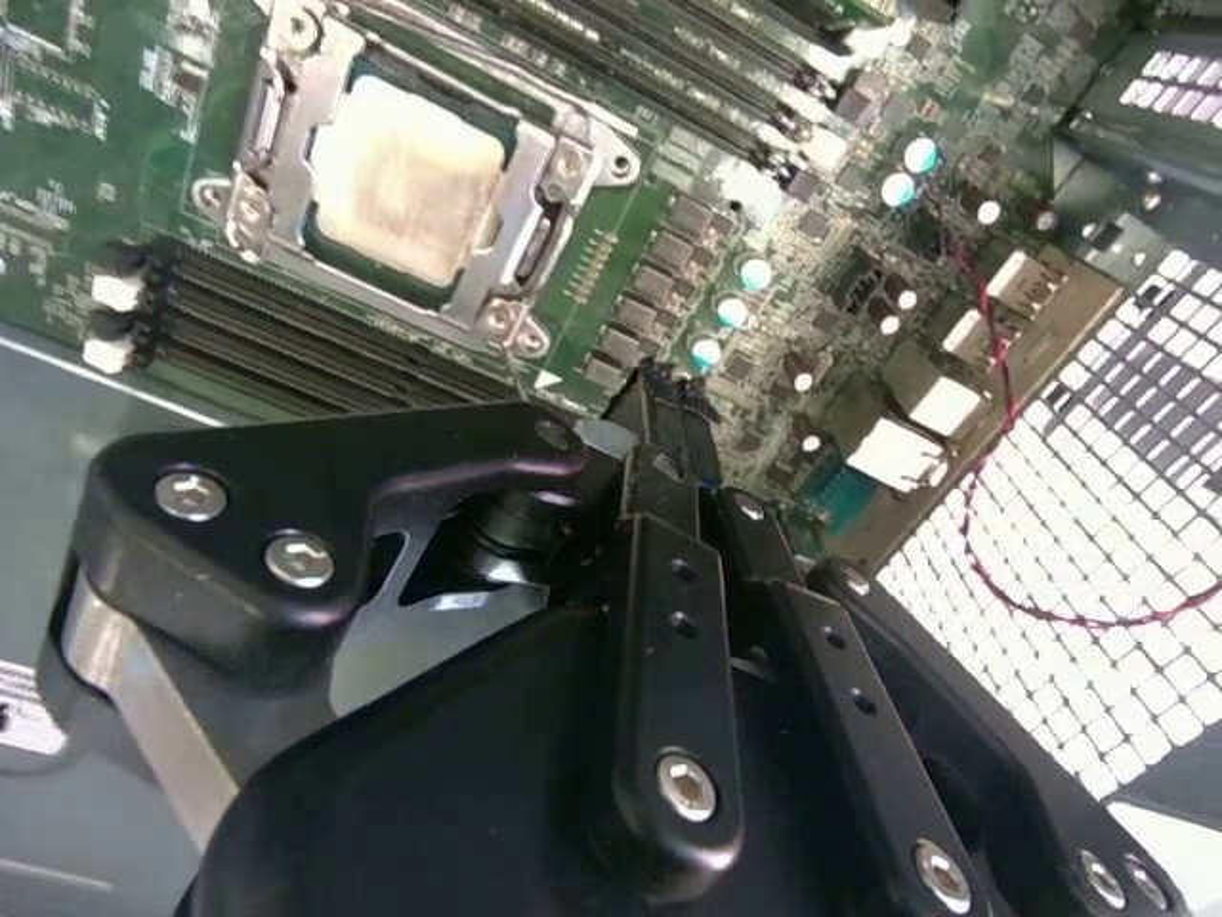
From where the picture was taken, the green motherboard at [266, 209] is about 19.5cm away.
